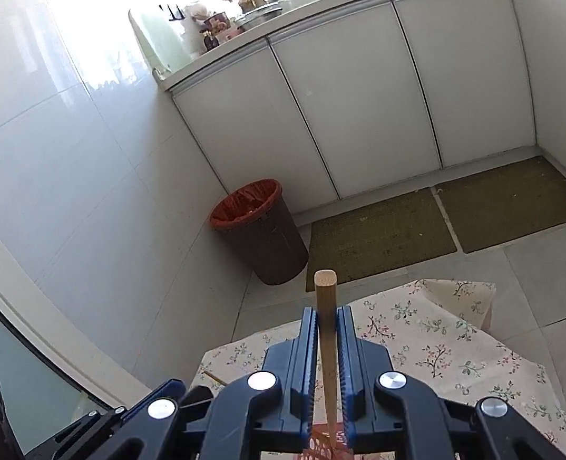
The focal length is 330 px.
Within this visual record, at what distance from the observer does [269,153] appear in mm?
1152

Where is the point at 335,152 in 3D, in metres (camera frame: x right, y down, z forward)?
(0.180, -0.272, 1.112)

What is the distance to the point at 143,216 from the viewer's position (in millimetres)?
839

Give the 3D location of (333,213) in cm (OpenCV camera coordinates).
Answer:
(20.1, -6.5, 129.3)

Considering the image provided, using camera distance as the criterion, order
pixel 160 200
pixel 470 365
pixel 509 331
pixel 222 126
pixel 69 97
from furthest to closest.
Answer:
pixel 222 126, pixel 160 200, pixel 69 97, pixel 509 331, pixel 470 365

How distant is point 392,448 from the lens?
0.061 metres

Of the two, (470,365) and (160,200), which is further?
(160,200)

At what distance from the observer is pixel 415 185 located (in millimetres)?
1163

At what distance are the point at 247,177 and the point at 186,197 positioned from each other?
279mm

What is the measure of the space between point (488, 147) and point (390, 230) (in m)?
0.489

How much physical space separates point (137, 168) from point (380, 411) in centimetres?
93.1

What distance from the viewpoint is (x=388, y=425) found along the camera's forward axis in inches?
2.42

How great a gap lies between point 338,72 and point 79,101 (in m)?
0.769

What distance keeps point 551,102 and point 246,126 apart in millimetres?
1040

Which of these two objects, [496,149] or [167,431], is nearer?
[167,431]

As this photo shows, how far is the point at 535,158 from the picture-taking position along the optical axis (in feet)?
3.198

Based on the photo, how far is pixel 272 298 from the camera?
3.624ft

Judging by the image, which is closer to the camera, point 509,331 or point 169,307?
point 509,331

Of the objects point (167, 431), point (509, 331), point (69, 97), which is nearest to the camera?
point (167, 431)

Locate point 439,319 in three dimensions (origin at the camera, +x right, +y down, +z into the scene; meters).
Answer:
(0.237, 0.139, 0.444)

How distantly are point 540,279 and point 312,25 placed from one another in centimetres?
98.4

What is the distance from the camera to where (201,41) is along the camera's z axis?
133.9 centimetres

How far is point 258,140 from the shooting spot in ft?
3.692
